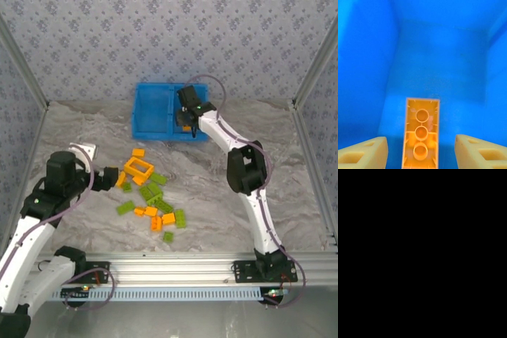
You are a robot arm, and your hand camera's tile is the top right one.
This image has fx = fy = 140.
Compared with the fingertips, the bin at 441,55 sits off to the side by 3 centimeters to the right.
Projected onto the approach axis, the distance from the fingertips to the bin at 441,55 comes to 13 centimeters.
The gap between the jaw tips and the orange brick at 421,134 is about 4 centimeters.
